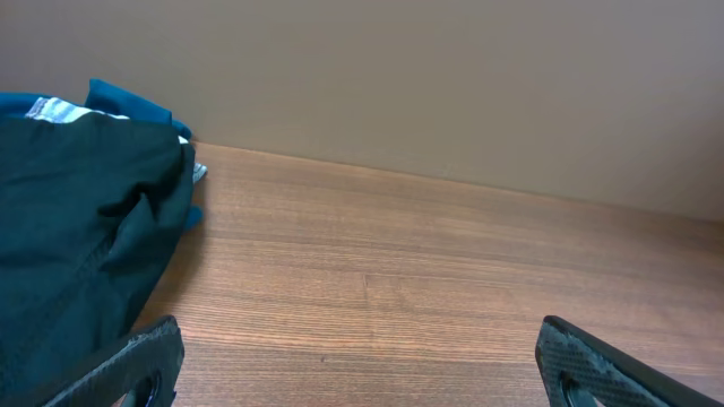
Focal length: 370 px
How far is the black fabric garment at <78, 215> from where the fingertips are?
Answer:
26.7 centimeters
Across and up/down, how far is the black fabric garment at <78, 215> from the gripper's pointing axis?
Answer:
20.6 centimeters left / 5.1 centimeters down
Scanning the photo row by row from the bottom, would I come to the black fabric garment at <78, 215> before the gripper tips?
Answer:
no
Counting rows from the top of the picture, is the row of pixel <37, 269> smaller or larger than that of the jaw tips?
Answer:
smaller
